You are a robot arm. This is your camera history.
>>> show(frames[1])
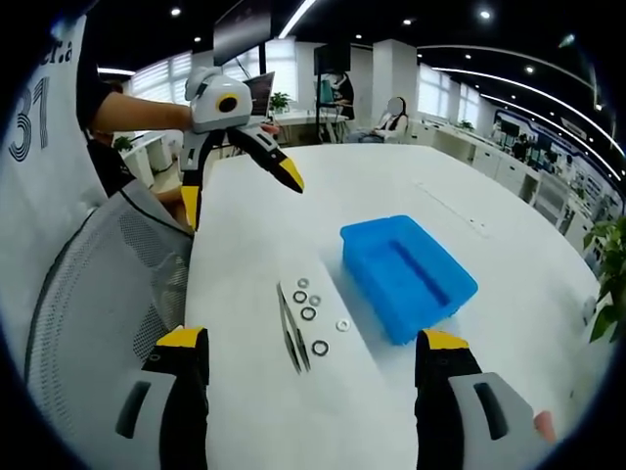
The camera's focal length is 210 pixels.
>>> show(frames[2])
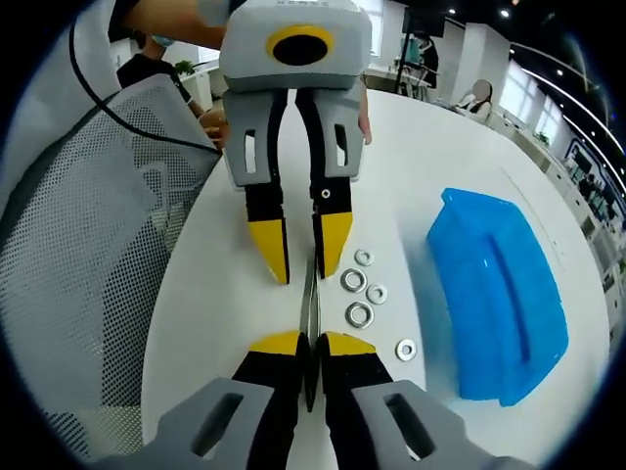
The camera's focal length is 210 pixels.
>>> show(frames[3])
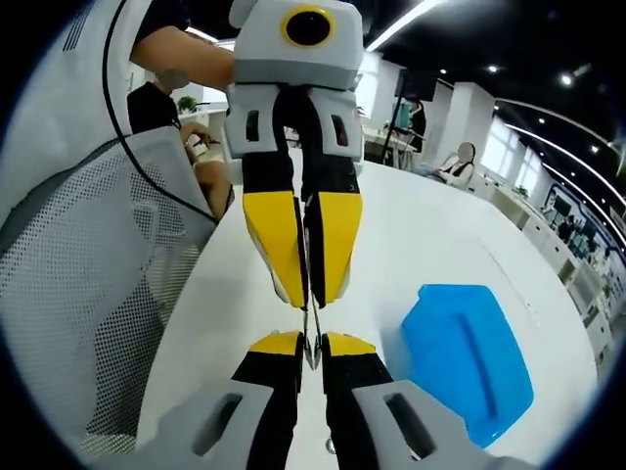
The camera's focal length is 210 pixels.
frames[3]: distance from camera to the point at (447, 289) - 17.5cm
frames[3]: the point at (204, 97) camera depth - 335.8cm
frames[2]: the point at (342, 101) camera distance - 10.6cm
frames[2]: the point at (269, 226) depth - 12.2cm
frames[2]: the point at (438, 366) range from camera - 10.7cm
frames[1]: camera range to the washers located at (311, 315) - 23.3cm
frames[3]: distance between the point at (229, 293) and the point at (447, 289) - 22.2cm
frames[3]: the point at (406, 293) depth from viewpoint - 23.5cm
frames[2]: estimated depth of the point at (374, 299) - 13.8cm
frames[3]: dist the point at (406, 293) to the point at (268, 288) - 16.6cm
